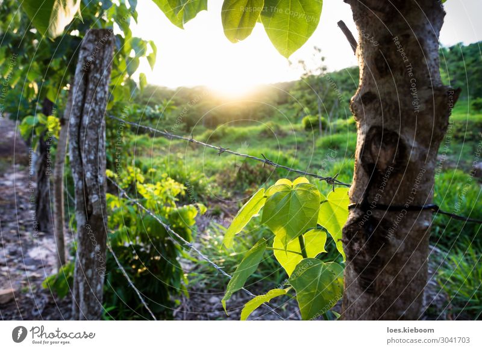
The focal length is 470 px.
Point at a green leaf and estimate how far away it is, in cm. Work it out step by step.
Location: (244, 270)
Edges: (222, 306), (264, 239)
Apparent span = √((264 − 222)² + (306 − 239)²) = 79 px
True span ≈ 13.8 cm
Depth = focal length × true span / apparent span = 470 × 13.8 / 79 = 82.1 cm
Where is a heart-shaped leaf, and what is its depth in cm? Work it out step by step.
Location: (335, 215)
Edges: (335, 189), (343, 260)
Apparent span = √((343 − 335)² + (260 − 189)²) = 71 px
True span ≈ 13.2 cm
Depth = focal length × true span / apparent span = 470 × 13.2 / 71 = 87.4 cm
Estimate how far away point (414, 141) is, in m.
0.691
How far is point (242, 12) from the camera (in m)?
0.823
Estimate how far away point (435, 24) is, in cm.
68.9
